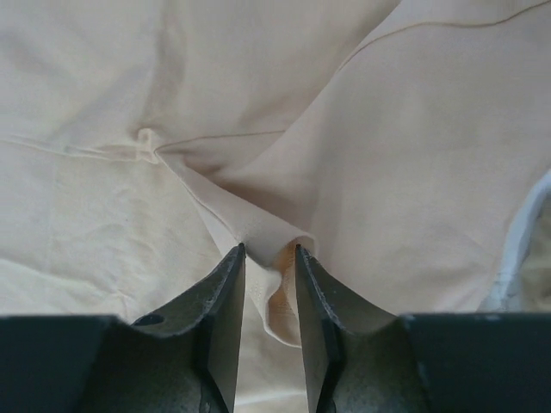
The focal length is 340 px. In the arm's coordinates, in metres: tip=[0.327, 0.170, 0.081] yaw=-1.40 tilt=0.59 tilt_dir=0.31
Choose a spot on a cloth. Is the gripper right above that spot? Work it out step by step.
Cloth: at (374, 133)
Going straight down, the gripper lands at: (273, 239)
Gap right in the image ≈ 0.052 m
Gap up in the image ≈ 0.049 m
Image right, in the arm's axes = (cos(yaw), sin(yaw)) = (cos(-1.40), sin(-1.40)) = (0.170, -0.985)
Image up, in the arm's axes = (-sin(yaw), cos(yaw)) = (0.985, 0.170)
Move = gap right · image right + gap up · image up = 0.052 · (0.170, -0.985) + 0.049 · (0.985, 0.170) = (0.057, -0.043) m
Target = tip + move = (0.327, 0.170) + (0.057, -0.043) = (0.384, 0.127) m
Distance to move = √(0.057² + (-0.043)²) = 0.071 m
Lined up (within 0.02 m)? 0.071 ≥ 0.02, so no
